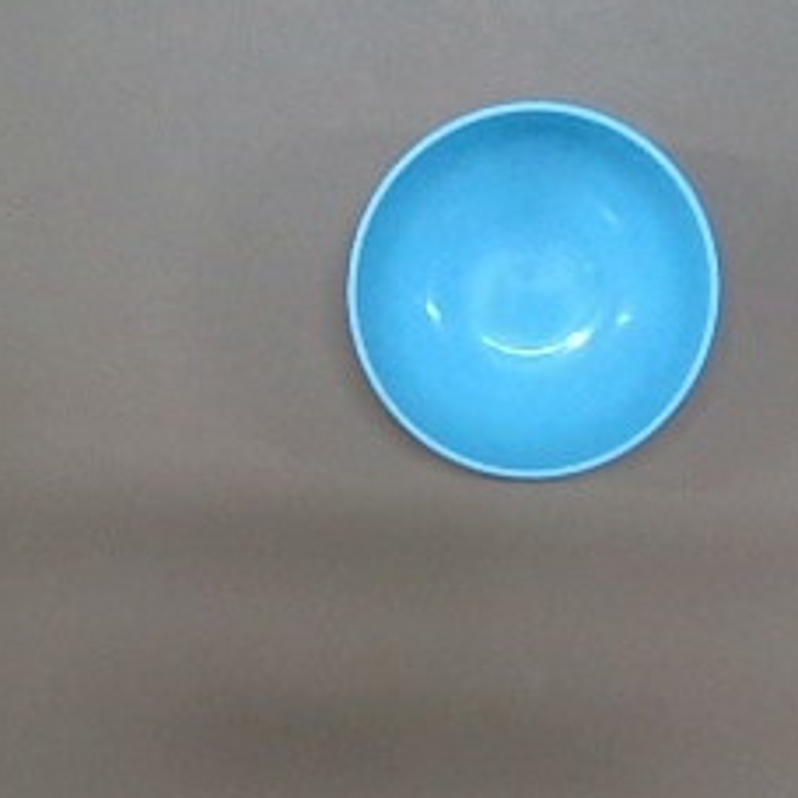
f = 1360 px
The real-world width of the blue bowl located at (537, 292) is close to 13.6 centimeters.
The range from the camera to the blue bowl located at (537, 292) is 53.6 centimeters.
